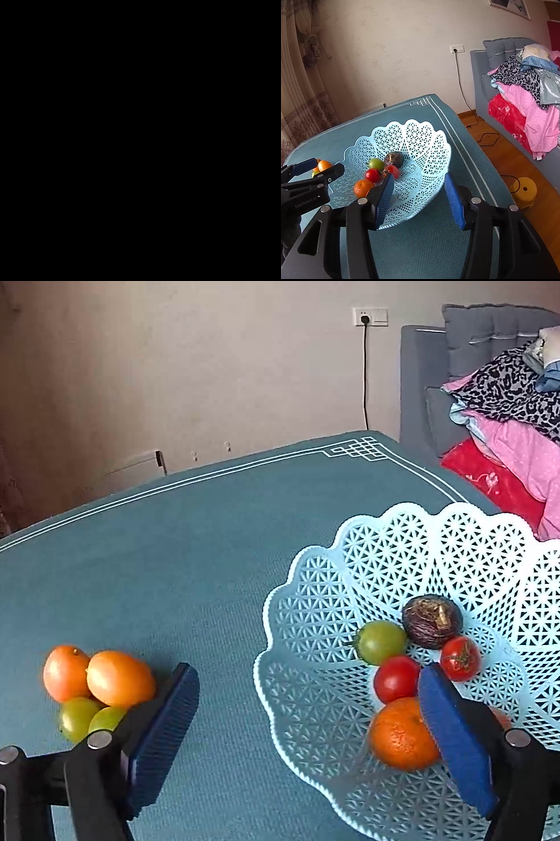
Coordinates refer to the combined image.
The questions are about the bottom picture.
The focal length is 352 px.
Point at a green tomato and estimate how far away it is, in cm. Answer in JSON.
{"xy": [381, 641], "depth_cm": 19.5}
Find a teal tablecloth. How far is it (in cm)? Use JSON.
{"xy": [195, 574], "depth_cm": 28.4}
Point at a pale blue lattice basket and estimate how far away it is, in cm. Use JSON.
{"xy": [555, 603], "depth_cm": 19.2}
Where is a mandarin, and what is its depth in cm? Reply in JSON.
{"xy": [400, 734], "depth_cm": 14.5}
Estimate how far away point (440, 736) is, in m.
0.089
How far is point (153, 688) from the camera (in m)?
0.192
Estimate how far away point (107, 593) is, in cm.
27.1
